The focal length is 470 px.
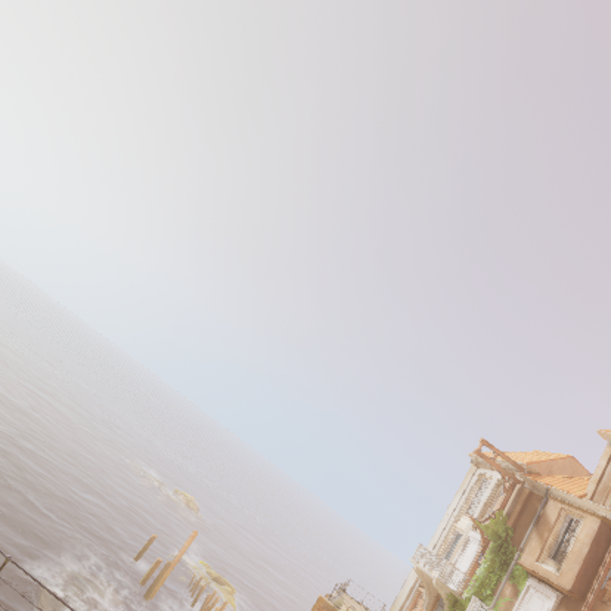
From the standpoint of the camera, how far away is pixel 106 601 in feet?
93.0

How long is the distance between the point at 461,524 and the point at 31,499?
3113cm

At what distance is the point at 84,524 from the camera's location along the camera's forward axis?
124 ft

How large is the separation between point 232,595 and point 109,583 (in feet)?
54.1

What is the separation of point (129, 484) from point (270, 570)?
2854cm

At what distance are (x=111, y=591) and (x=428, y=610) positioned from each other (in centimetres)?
1990

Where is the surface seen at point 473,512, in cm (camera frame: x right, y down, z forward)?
(1034, 1329, 3287)

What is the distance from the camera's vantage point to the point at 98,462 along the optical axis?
57488 mm

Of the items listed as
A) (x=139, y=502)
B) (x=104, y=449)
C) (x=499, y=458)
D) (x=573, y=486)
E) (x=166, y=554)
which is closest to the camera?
(x=573, y=486)

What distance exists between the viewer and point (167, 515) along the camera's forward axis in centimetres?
5879

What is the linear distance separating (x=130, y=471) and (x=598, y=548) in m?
57.4

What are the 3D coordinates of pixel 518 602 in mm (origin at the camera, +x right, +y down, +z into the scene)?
(10394, 14986, 26324)

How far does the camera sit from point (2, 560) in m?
25.0

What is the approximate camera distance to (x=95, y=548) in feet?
116

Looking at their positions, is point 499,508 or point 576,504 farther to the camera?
point 499,508

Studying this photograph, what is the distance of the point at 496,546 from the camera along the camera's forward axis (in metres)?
28.8

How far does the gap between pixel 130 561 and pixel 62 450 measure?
1930 centimetres

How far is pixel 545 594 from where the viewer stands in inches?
1015

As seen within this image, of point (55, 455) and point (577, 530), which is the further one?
point (55, 455)

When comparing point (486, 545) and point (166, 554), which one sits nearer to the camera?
point (486, 545)

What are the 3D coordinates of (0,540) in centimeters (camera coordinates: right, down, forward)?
(-1847, 1416, 2656)

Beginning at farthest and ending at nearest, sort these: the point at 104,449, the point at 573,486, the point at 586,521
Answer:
1. the point at 104,449
2. the point at 573,486
3. the point at 586,521

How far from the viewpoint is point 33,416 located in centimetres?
5466
